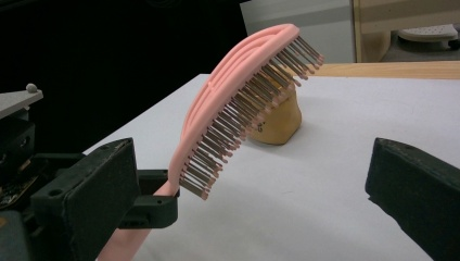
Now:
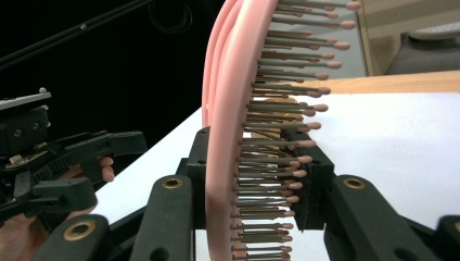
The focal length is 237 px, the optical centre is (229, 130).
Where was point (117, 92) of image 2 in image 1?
[97, 66]
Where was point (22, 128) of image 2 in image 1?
moved
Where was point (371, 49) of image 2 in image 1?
[362, 45]
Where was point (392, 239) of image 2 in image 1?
on the gripper
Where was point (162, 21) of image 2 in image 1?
out of view
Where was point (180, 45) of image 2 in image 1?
[169, 22]
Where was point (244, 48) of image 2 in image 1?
moved
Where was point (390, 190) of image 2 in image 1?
hidden
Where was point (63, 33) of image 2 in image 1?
out of view
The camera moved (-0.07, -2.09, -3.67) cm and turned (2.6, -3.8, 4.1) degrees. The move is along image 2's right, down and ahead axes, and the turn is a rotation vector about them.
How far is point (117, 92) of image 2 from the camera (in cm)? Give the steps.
In image 1: (97, 66)
Lens distortion: small
Corrected for the turn = (97, 66) rotated by (-2.6, 3.8, -4.1) degrees = (114, 88)
Disparity in y = 88 - 92 = -4 px, too small to triangulate
Estimated depth ≈ 129.4 cm
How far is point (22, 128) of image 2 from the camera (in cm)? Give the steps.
In image 1: it moved, so can't triangulate
Estimated depth ≈ 21.3 cm
